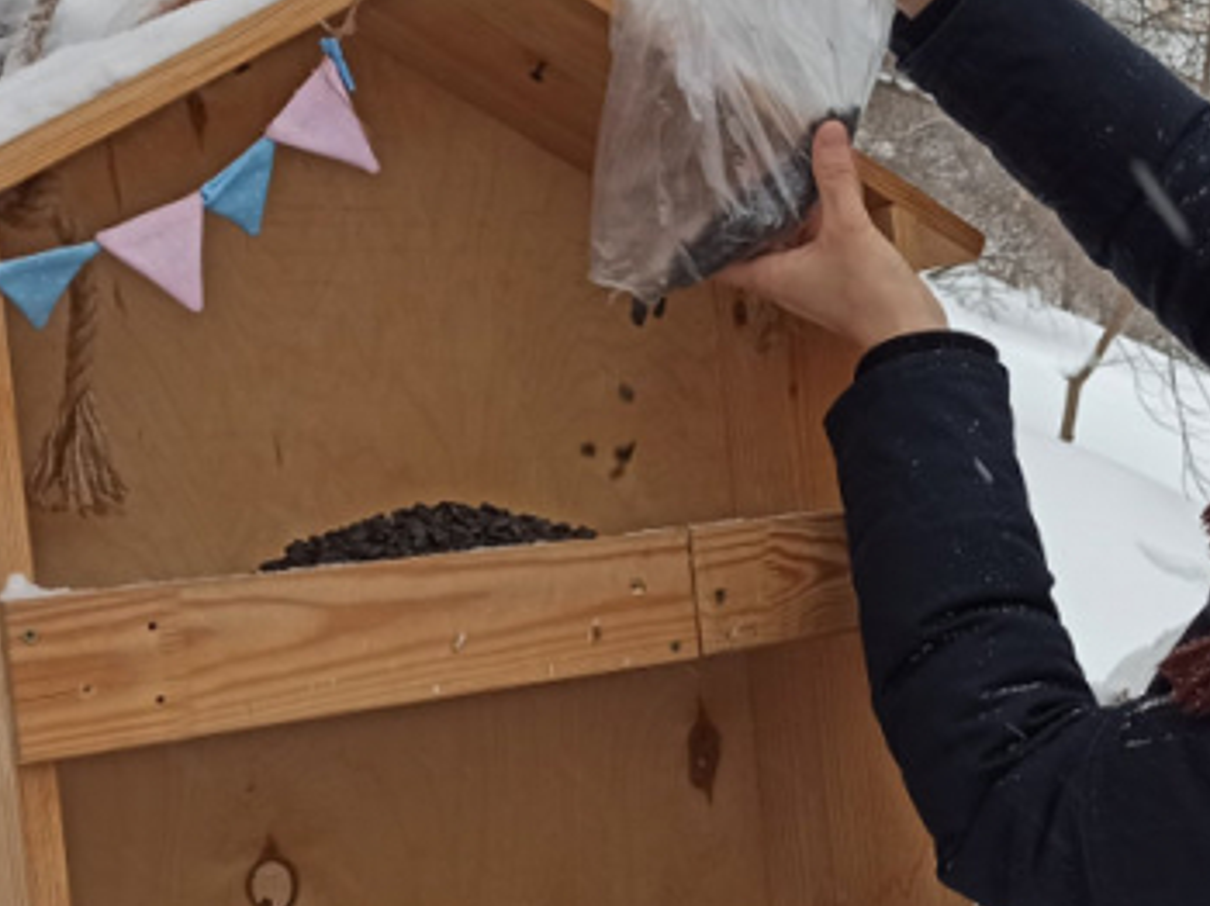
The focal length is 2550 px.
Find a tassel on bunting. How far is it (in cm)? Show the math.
Position in the image: (77, 427)
Opposite edges: (74, 513), (84, 274)
Size in pixels = √((84 − 74)² + (513 − 274)²) = 239 px
Physical size ≈ 11.0 cm
Distance = focal length × physical size ÷ size in pixels = 2550 × 11.0 ÷ 239 = 117.4 cm
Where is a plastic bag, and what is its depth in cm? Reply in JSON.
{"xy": [720, 53], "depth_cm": 110.1}
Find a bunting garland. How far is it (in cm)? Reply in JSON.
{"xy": [143, 233], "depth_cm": 108.7}
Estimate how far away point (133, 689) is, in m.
1.001
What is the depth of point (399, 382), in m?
1.296
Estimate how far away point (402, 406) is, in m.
1.297
